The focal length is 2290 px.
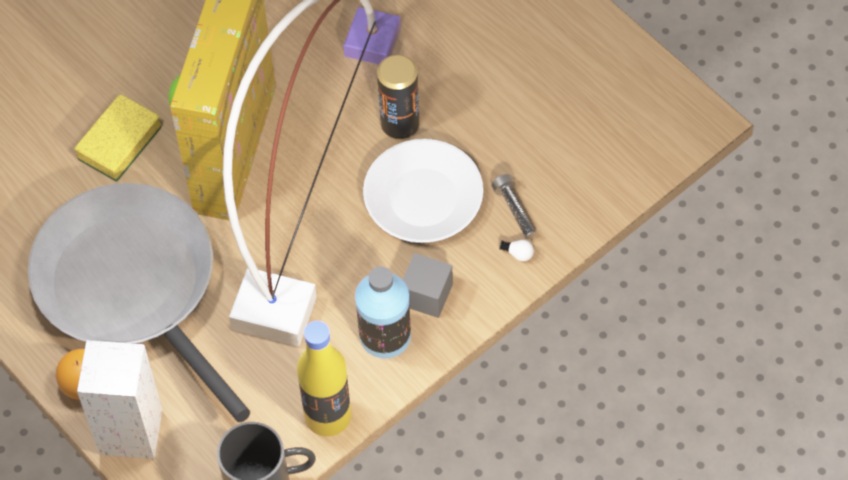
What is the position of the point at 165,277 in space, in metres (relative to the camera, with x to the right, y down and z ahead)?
(-0.338, 0.049, 3.002)

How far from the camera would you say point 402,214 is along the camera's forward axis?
3041 mm

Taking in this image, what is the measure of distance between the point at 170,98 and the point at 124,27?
175 mm

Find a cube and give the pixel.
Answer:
(428, 284)

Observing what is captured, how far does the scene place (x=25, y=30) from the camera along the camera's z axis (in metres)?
3.20

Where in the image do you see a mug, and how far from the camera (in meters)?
(258, 454), 2.876 meters

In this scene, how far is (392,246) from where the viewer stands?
3.02m

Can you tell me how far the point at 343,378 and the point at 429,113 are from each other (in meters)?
0.49

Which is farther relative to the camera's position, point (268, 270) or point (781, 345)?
point (781, 345)

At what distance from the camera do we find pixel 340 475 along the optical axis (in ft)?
12.24

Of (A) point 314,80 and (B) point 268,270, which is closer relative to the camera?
(B) point 268,270

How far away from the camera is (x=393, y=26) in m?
3.16

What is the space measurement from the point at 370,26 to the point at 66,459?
1032 millimetres

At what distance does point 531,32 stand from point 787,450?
3.111 feet

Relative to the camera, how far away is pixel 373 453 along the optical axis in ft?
12.30

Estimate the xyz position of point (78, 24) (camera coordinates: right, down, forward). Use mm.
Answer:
(-483, -301, 3206)

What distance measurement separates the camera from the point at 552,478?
3.72m

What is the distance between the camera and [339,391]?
9.171 ft

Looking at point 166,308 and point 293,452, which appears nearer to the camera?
point 293,452
